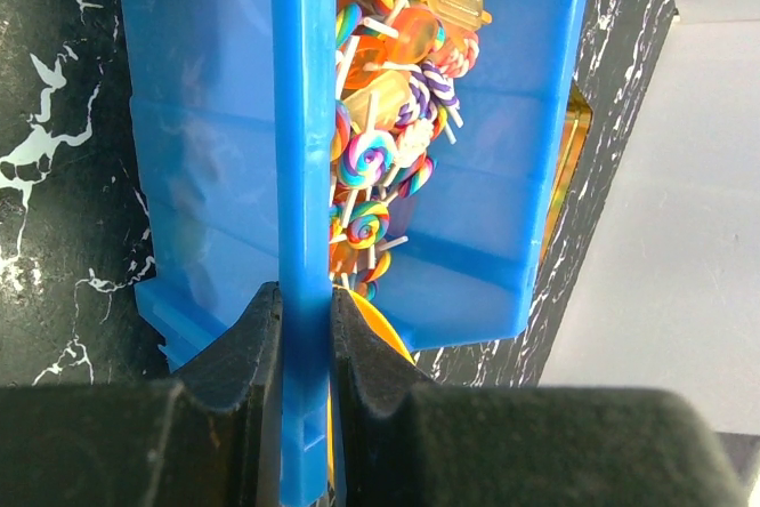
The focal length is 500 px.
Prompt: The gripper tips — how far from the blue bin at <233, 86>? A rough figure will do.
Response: Around 6 cm

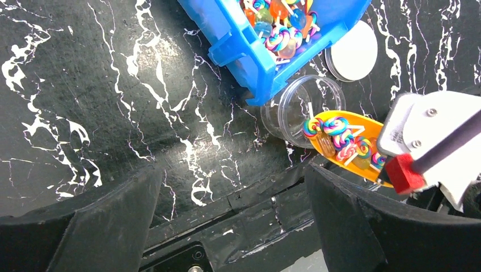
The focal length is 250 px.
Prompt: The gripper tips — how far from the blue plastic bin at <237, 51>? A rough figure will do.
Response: Around 10 cm

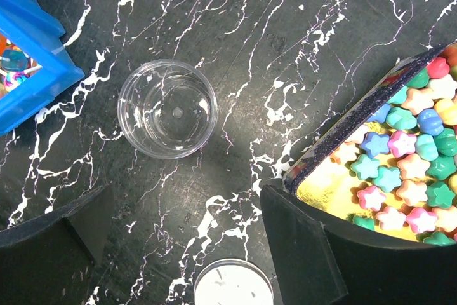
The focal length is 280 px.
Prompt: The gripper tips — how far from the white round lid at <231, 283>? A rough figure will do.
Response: Around 18 cm

